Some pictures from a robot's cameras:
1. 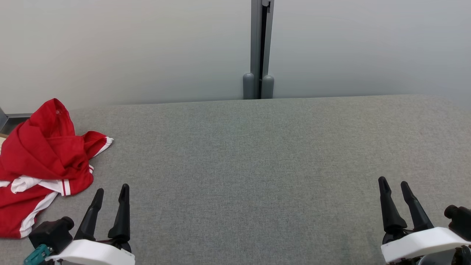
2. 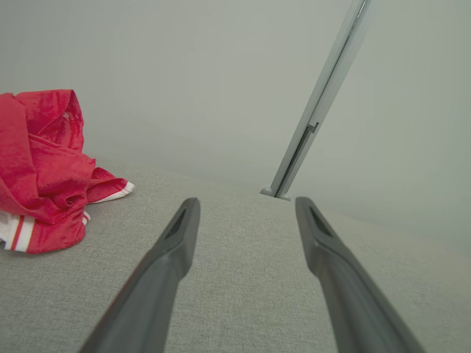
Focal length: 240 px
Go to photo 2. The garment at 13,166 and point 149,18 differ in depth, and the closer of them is the garment at 13,166.
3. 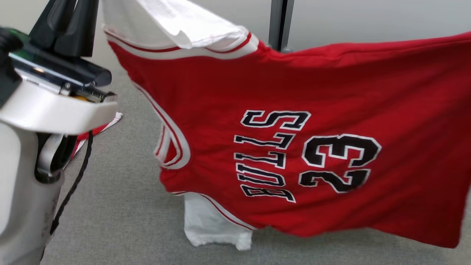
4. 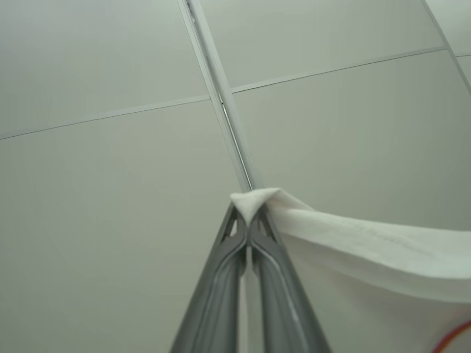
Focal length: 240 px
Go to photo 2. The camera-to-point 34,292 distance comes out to 20.9 cm.
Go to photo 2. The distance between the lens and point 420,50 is 64.1 cm.
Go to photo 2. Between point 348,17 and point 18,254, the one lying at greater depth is point 348,17.
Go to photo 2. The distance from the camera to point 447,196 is 84.9 cm.
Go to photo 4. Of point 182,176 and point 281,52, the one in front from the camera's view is point 182,176.
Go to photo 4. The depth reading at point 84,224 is 63.8 cm.
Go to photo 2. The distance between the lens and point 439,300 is 36.5 cm.
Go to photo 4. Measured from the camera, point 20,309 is 56.9 cm away.
